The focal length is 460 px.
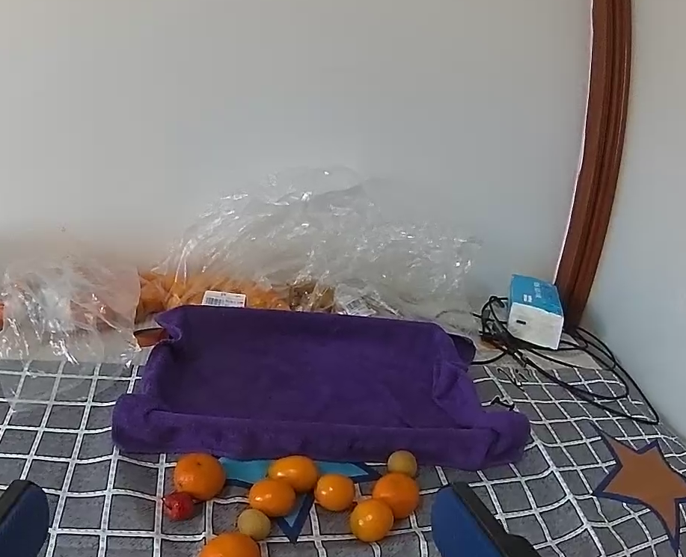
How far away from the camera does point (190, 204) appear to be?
0.63 metres

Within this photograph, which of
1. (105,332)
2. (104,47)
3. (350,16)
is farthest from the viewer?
(350,16)

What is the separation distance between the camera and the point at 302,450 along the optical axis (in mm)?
382

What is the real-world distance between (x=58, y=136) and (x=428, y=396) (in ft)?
1.95

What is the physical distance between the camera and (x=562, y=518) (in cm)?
35.6

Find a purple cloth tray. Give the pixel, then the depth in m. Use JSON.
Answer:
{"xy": [301, 380], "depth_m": 0.490}

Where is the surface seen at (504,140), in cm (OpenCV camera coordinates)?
(27.6, -23.4, 71.6)

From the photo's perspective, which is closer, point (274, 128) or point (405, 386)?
point (405, 386)

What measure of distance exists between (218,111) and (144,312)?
11.75 inches

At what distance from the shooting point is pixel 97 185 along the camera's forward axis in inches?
22.92

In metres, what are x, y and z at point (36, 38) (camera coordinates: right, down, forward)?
(-0.393, -0.362, 0.476)

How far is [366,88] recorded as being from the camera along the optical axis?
2.081 ft

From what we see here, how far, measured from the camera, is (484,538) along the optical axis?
0.08 m

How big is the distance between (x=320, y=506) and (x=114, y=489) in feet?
0.56

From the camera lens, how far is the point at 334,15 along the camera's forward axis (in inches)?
22.94

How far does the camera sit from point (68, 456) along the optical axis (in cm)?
33.1

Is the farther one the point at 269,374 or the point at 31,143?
the point at 31,143

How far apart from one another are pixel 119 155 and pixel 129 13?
212mm
